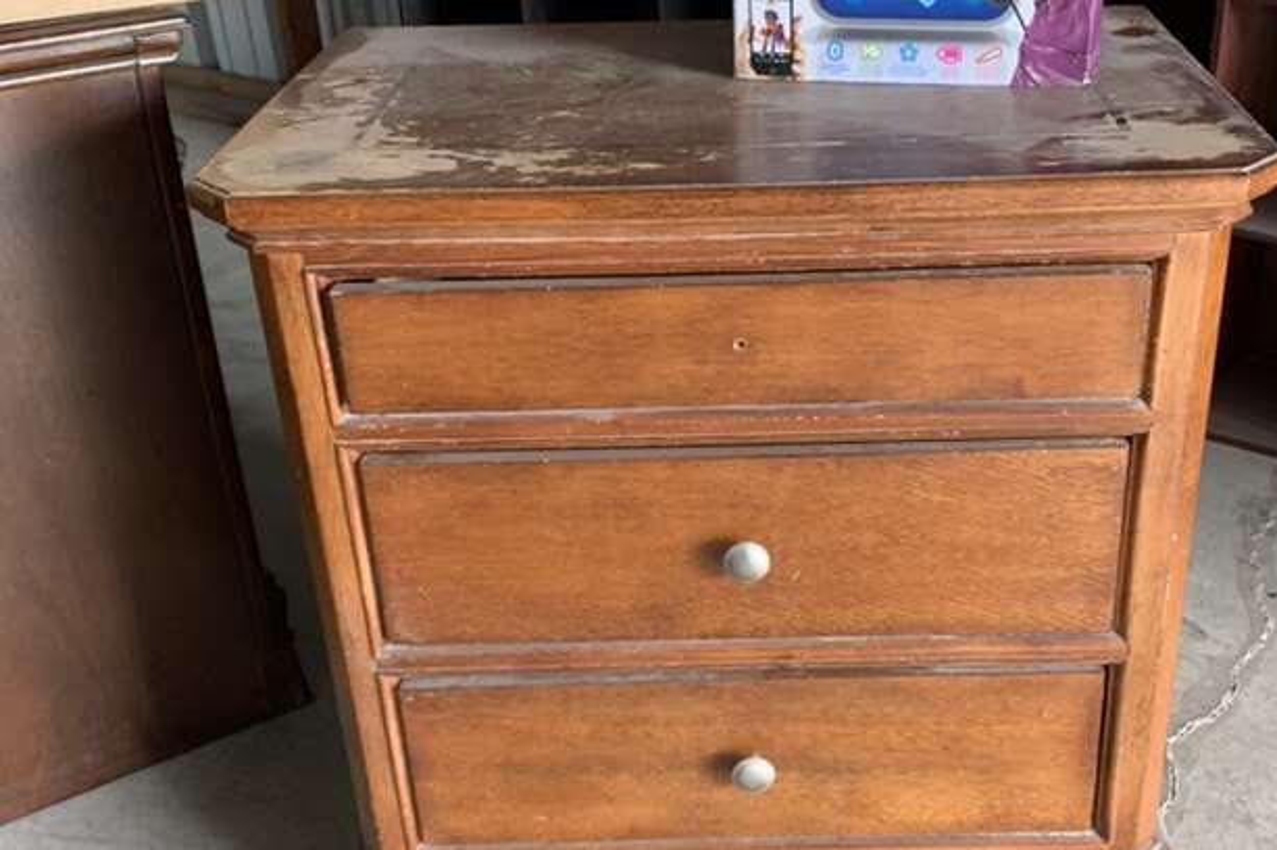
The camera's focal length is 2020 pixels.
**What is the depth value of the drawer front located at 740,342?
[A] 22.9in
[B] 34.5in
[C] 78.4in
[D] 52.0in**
[D]

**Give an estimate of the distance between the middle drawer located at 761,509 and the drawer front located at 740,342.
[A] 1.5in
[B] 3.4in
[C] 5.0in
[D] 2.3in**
[C]

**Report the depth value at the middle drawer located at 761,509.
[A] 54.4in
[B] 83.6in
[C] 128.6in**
[A]

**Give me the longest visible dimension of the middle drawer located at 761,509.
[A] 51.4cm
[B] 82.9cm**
[A]

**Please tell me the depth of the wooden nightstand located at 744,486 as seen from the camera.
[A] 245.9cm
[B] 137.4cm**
[B]

